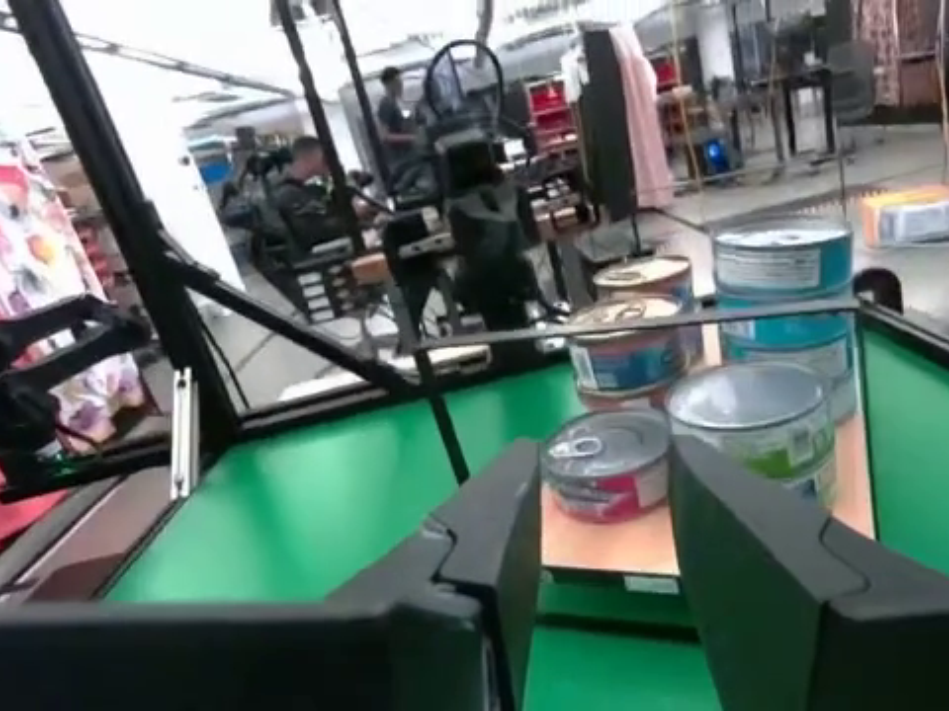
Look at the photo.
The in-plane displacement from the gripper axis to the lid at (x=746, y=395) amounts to 95 millimetres to the right and 84 millimetres down.
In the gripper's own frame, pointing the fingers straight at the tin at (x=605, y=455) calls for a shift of 25 millimetres to the right and 134 millimetres down.
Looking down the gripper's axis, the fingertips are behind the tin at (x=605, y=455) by 242 millimetres.
